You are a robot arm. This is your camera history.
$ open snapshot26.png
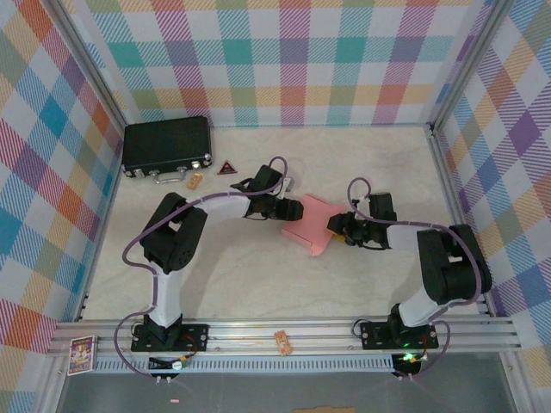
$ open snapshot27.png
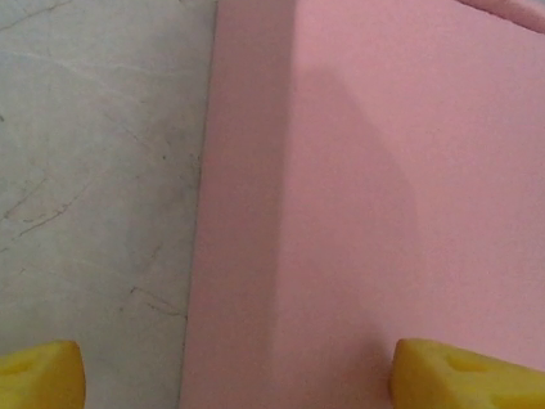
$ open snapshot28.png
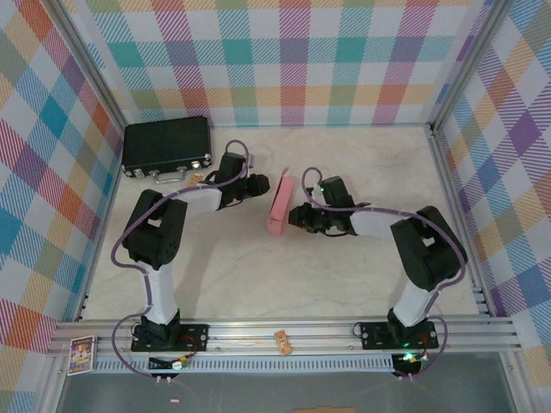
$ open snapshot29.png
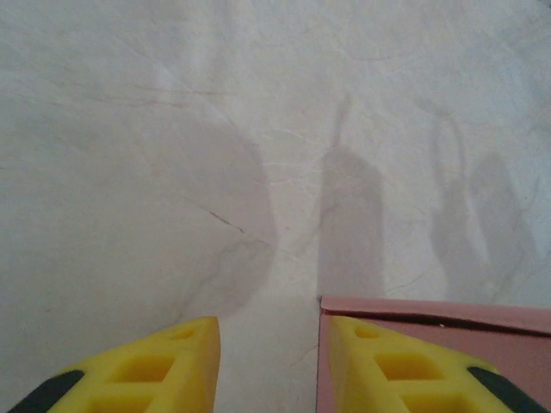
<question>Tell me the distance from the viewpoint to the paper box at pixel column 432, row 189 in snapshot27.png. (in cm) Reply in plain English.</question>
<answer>Somewhere near 11.0 cm.</answer>
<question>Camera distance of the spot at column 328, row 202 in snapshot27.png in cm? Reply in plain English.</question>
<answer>About 9.5 cm.</answer>
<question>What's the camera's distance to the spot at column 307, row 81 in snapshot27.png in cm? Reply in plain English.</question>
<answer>Roughly 9.3 cm from the viewpoint.</answer>
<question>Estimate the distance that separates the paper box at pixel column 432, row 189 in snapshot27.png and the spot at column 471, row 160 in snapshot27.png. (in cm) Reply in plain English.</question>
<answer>The distance is about 1.5 cm.</answer>
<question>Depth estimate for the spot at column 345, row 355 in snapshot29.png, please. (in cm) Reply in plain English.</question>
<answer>Looks like 7.3 cm.</answer>
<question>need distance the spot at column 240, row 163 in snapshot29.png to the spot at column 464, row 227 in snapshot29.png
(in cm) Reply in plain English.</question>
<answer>approx 18.5 cm</answer>
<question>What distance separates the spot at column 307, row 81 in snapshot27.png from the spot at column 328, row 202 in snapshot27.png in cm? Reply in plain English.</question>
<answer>Straight line: 2.3 cm.</answer>
